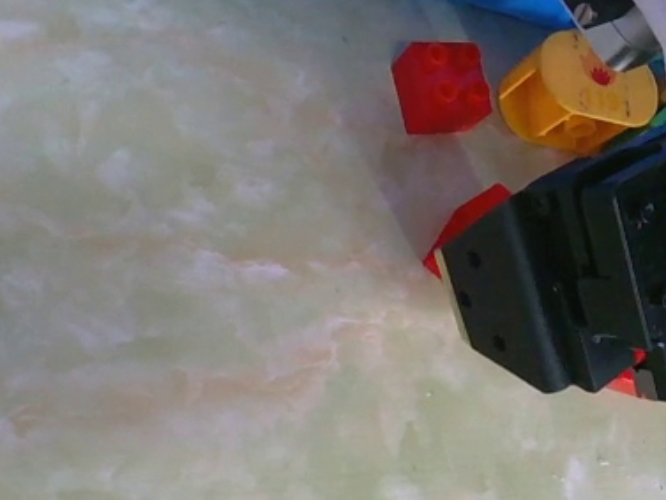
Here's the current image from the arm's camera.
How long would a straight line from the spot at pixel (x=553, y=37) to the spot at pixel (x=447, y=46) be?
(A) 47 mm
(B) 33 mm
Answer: A
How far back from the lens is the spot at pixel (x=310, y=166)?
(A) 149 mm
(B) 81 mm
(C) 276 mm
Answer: C
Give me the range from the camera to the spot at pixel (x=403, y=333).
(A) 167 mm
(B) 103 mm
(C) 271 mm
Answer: C
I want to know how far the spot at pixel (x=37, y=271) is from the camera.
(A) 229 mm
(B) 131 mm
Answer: A
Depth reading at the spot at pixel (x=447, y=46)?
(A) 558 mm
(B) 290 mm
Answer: B
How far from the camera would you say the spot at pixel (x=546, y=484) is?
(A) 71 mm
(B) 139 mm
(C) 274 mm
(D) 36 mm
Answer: C
